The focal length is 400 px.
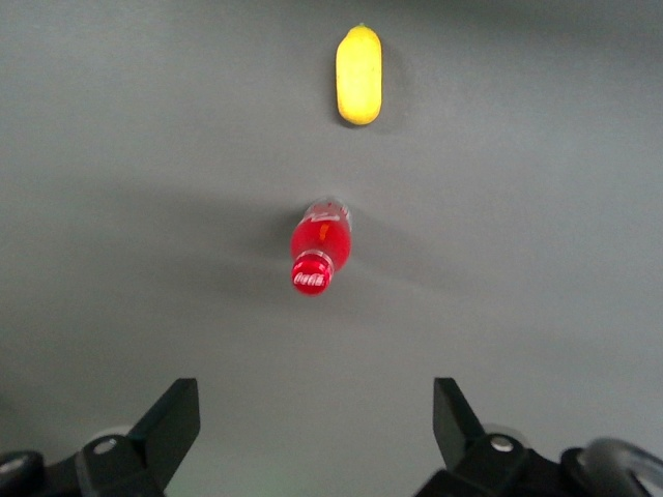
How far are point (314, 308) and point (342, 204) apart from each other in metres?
0.129

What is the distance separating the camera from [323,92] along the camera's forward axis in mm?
402

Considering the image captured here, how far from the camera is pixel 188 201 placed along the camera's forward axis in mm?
438

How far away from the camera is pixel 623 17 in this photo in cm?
37.4

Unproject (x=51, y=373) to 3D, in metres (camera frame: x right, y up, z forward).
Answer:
(-0.365, -0.159, 0.506)

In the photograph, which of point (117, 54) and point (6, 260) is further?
point (6, 260)

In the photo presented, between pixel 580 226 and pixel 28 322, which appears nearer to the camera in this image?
pixel 580 226

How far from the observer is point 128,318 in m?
0.480

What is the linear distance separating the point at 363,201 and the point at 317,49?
0.520 ft

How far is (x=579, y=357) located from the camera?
1.569 feet

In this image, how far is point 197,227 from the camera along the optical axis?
17.53 inches

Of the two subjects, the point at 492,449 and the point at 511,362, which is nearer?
the point at 492,449

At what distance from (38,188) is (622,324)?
685 millimetres

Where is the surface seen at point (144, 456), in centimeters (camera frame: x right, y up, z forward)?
(-5.0, -5.4, 10.3)

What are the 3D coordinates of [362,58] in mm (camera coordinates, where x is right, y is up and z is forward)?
(22, 165, 343)

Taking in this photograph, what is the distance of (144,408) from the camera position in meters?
0.516

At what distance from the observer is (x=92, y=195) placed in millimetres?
439

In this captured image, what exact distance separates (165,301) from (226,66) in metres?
0.273

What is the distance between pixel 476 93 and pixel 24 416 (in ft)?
2.247

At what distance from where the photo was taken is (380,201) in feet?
1.415

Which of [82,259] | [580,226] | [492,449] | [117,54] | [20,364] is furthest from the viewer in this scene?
[20,364]

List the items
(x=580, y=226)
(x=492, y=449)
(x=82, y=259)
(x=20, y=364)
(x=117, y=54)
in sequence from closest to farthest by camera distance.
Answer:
(x=492, y=449) → (x=117, y=54) → (x=580, y=226) → (x=82, y=259) → (x=20, y=364)

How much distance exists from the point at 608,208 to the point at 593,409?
0.259 meters
